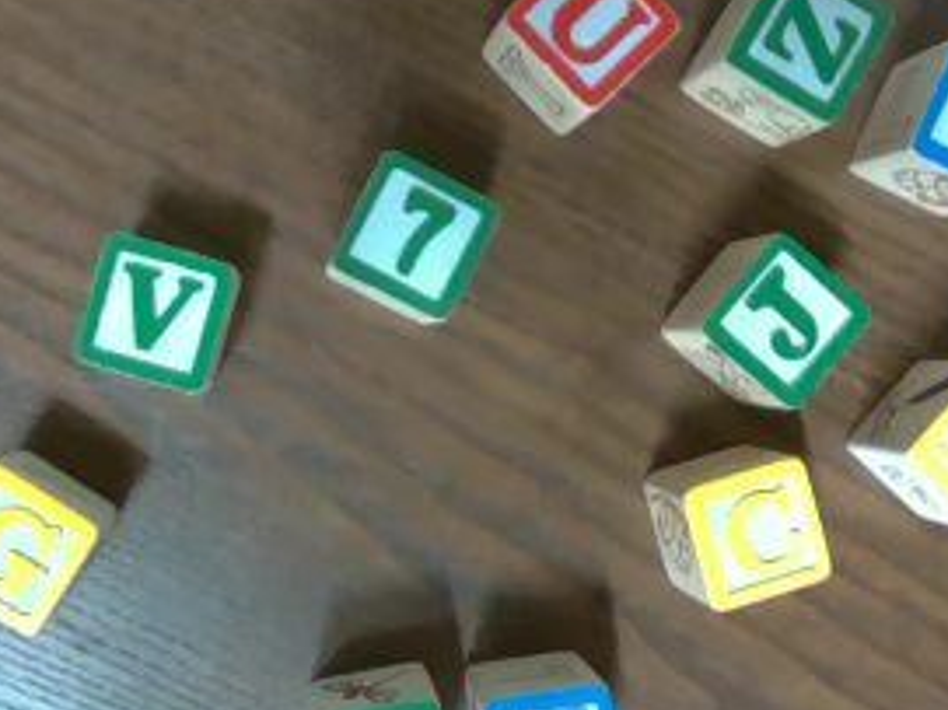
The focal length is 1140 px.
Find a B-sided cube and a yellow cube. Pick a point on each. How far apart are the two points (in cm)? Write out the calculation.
B-sided cube: pixel (767, 323), depth ≈ 26.0 cm
Yellow cube: pixel (26, 526), depth ≈ 25.7 cm
Gap in the image plane ≈ 17.5 cm
Depth gap = 26.0 - 25.7 = 0.3 cm
Total distance = sqrt(gap in the image plane^2 + depth gap^2) = sqrt(17.5^2 + 0.3^2) = 17.5 cm
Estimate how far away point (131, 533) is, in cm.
28.9
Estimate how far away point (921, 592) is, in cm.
29.6
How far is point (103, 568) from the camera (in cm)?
28.9
